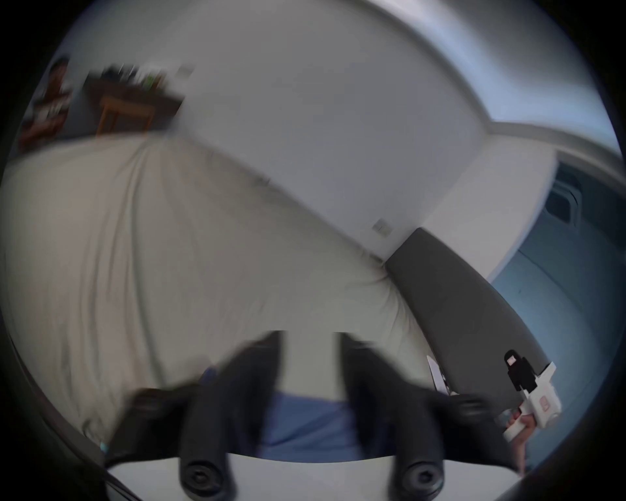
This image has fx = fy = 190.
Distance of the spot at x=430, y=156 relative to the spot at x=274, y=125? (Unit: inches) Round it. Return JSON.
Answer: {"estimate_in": 50}
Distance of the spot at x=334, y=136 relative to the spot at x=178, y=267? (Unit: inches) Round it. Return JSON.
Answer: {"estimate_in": 51}
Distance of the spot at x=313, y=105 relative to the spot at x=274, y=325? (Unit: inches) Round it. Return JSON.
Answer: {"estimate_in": 54}
